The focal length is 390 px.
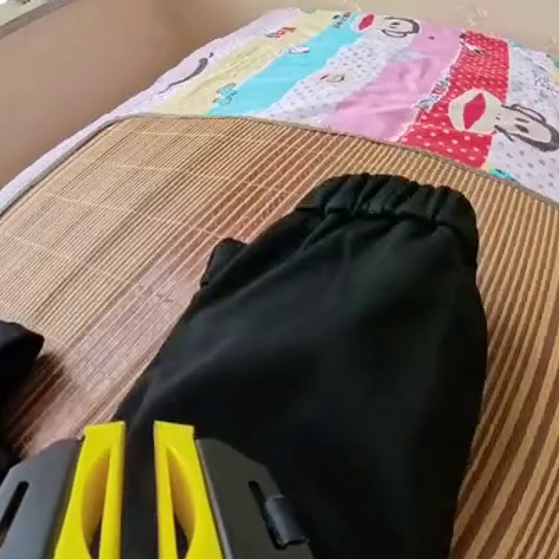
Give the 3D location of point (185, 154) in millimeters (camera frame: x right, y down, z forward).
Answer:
(-102, -154, 473)

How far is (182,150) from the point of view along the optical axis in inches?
19.05

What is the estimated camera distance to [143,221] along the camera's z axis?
1.239 feet

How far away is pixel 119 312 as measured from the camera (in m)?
0.289

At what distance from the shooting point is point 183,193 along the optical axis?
40.5 cm

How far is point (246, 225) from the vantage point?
1.149ft

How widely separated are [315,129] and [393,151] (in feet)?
0.313

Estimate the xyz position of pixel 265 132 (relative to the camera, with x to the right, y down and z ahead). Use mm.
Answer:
(-7, -179, 489)

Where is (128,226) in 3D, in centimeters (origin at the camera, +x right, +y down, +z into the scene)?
(-14.2, -5.8, 37.5)

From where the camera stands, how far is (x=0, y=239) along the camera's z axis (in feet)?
1.348

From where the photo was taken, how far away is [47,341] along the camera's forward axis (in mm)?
275

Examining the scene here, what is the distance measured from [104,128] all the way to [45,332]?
45.2cm

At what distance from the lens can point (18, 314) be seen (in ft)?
1.001

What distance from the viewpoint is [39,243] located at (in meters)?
0.386
